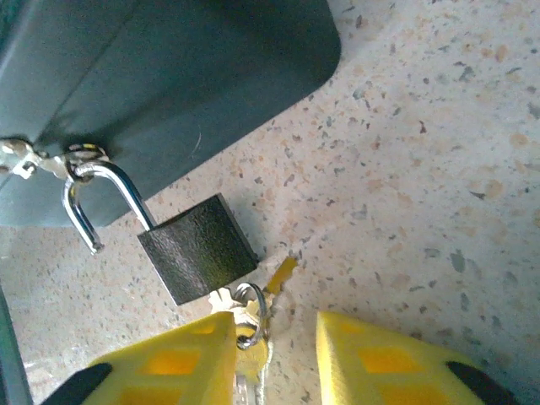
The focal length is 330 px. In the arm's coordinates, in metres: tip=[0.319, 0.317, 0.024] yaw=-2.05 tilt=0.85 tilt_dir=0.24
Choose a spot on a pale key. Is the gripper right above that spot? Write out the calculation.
Pale key: at (226, 300)
Where the gripper would land: (301, 320)
Offset right in the image ≈ -0.027 m
Offset up in the image ≈ 0.005 m
Image right, in the arm's axes = (cos(yaw), sin(yaw)) = (cos(-2.05), sin(-2.05)) = (-0.461, -0.887)
Image up, in the arm's axes = (-sin(yaw), cos(yaw)) = (0.887, -0.461)
Move = offset right × image right + offset up × image up = -0.027 × (-0.461, -0.887) + 0.005 × (0.887, -0.461) = (0.017, 0.022) m
Goal = tip + move = (0.319, 0.317) + (0.017, 0.022) = (0.336, 0.339) m
Distance to move = √(0.017² + 0.022²) = 0.028 m
Lined up (within 0.02 m)? 0.028 ≥ 0.02, so no
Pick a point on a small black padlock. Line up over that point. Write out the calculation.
Small black padlock: at (198, 251)
Where the gripper would land: (301, 320)
Offset right in the image ≈ -0.025 m
Offset up in the image ≈ 0.022 m
Image right, in the arm's axes = (cos(yaw), sin(yaw)) = (cos(-2.05), sin(-2.05)) = (-0.461, -0.887)
Image up, in the arm's axes = (-sin(yaw), cos(yaw)) = (0.887, -0.461)
Move = offset right × image right + offset up × image up = -0.025 × (-0.461, -0.887) + 0.022 × (0.887, -0.461) = (0.031, 0.012) m
Goal = tip + move = (0.319, 0.317) + (0.031, 0.012) = (0.350, 0.329) m
Distance to move = √(0.031² + 0.012²) = 0.033 m
Lined up before the move (within 0.02 m)? 0.033 ≥ 0.02, so no
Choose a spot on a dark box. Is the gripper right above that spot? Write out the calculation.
Dark box: at (169, 76)
Where the gripper would land: (301, 320)
Offset right in the image ≈ -0.008 m
Offset up in the image ≈ 0.065 m
Image right, in the arm's axes = (cos(yaw), sin(yaw)) = (cos(-2.05), sin(-2.05)) = (-0.461, -0.887)
Image up, in the arm's axes = (-sin(yaw), cos(yaw)) = (0.887, -0.461)
Move = offset right × image right + offset up × image up = -0.008 × (-0.461, -0.887) + 0.065 × (0.887, -0.461) = (0.061, -0.023) m
Goal = tip + move = (0.319, 0.317) + (0.061, -0.023) = (0.380, 0.294) m
Distance to move = √(0.061² + (-0.023)²) = 0.065 m
Lined up (within 0.02 m)? 0.065 ≥ 0.02, so no
